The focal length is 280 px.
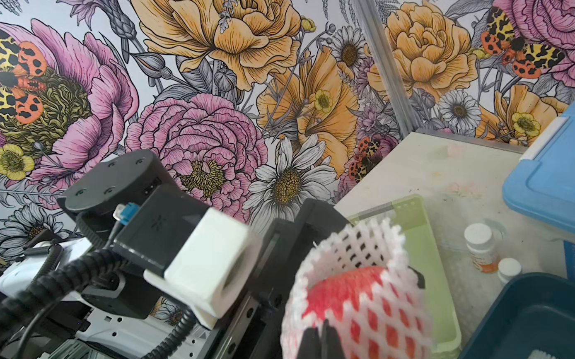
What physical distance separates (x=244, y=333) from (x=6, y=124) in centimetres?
64.6

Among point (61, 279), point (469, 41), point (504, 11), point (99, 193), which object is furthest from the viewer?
point (469, 41)

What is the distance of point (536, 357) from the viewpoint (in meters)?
0.315

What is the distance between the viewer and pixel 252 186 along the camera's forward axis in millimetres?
771

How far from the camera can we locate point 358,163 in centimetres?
87.8

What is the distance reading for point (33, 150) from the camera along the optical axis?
0.593 m

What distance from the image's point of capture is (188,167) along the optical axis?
2.306 feet

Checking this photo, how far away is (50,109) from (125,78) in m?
0.138

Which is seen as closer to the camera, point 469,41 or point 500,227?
point 500,227

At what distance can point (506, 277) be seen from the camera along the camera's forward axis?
0.382 metres

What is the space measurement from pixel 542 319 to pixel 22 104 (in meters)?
0.930

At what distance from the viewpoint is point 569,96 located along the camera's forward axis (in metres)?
0.465

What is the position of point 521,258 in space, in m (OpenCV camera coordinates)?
(0.403, 0.127, 0.432)

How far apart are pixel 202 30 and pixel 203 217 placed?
24.44 inches

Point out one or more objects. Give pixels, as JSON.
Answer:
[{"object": "foam net", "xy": [387, 308]}]

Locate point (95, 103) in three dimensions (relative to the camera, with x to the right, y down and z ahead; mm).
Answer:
(-378, -142, 607)

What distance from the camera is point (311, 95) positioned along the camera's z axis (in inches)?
30.05
